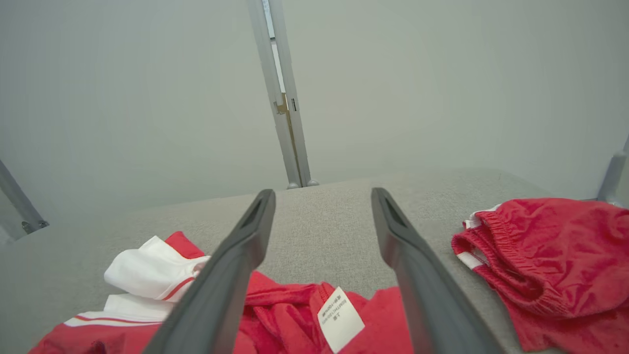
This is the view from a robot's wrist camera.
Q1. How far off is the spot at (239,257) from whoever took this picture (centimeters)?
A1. 7.7cm

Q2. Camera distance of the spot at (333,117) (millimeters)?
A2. 703mm

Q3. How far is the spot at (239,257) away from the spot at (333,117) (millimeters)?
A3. 662mm

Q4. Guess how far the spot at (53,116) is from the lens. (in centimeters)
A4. 70.8cm

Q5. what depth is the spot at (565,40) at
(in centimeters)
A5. 58.8cm

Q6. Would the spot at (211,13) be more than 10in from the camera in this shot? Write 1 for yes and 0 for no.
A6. 1

